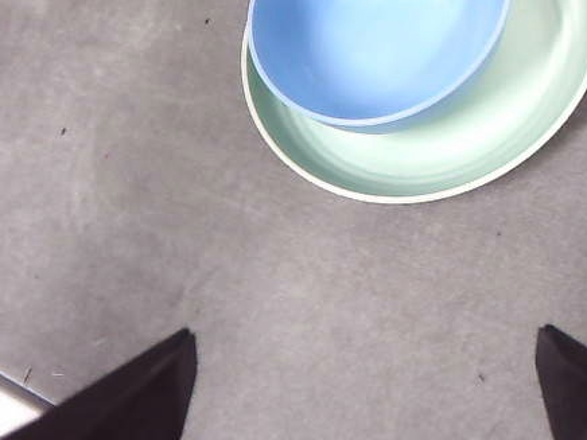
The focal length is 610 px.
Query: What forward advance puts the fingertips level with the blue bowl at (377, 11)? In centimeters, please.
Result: About 29.0 centimeters.
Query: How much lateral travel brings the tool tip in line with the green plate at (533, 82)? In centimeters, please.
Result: For the green plate at (533, 82): 9.1 centimeters right.
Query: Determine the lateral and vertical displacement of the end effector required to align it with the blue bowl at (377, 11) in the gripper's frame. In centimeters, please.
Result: Move the gripper 0.7 centimeters right and 4.6 centimeters up.
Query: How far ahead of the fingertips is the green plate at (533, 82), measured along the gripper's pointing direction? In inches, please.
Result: Estimated 9.0 inches.
